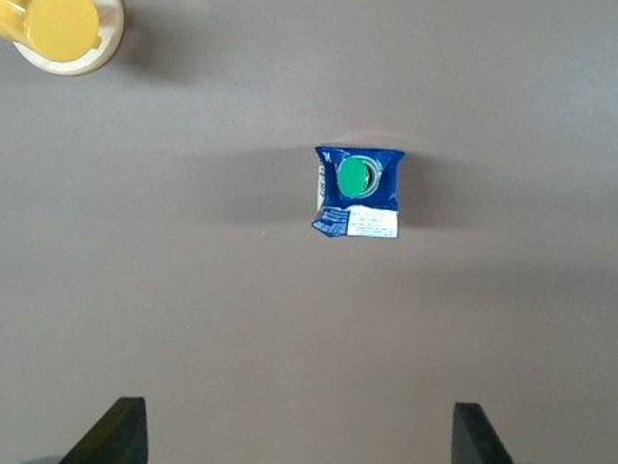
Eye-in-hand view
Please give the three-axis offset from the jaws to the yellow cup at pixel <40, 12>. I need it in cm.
left: 23.2, up: 22.1 and forward: 28.2
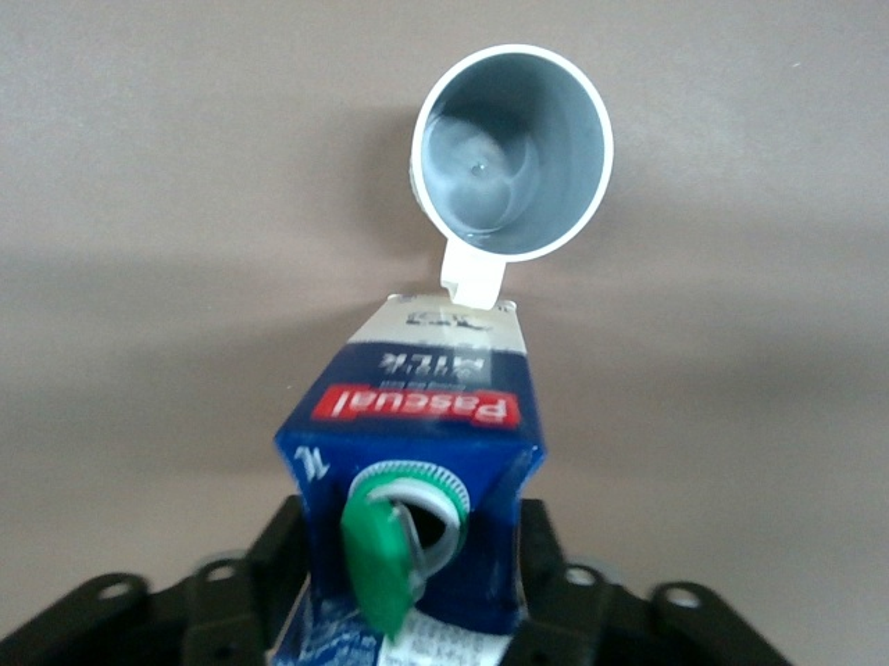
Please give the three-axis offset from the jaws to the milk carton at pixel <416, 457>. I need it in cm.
right: 0.3, up: 3.9 and back: 3.8
